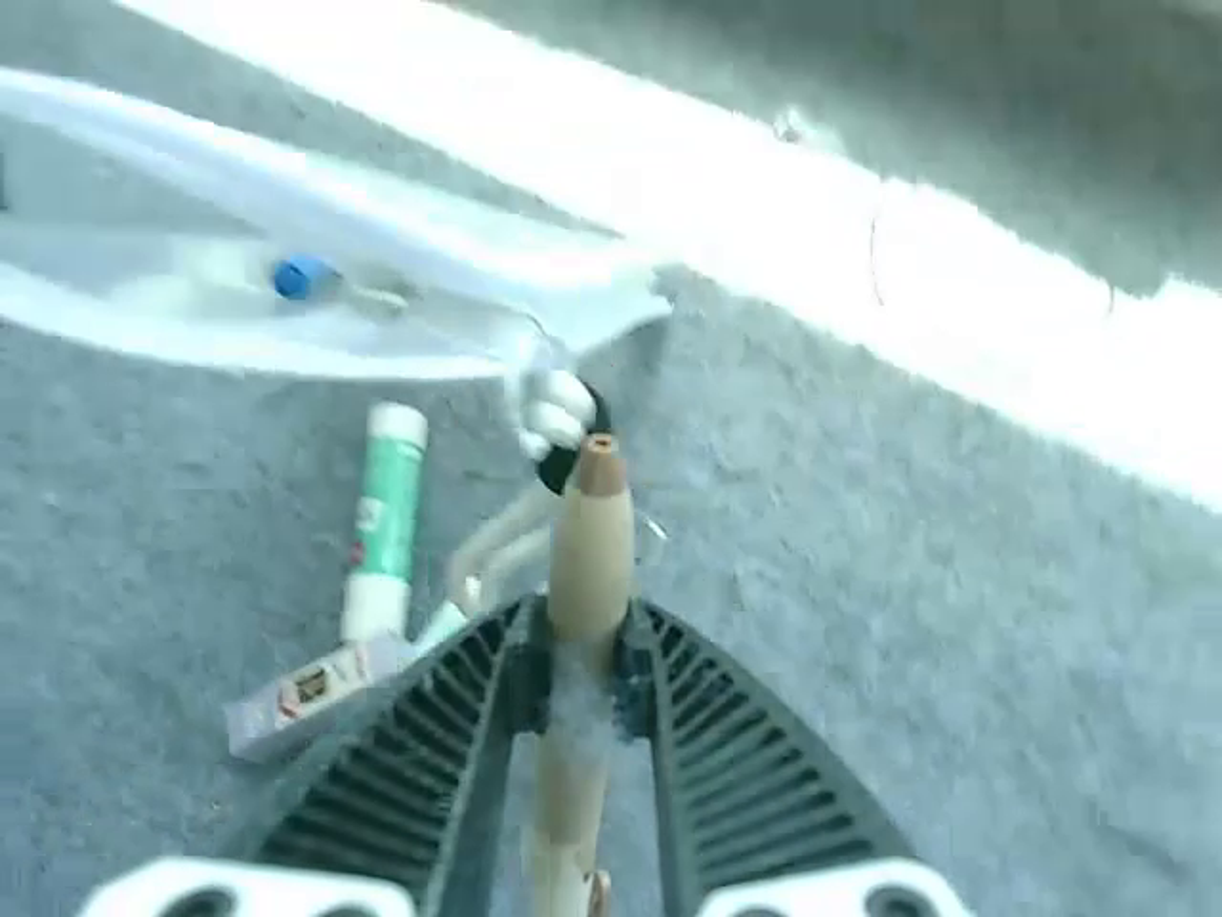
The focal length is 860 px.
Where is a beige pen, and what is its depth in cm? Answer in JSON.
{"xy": [592, 539], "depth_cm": 11.5}
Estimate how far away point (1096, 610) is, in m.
0.29
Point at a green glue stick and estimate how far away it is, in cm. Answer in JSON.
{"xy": [379, 577], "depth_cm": 28.2}
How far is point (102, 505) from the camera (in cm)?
31.3
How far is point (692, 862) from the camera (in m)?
0.08
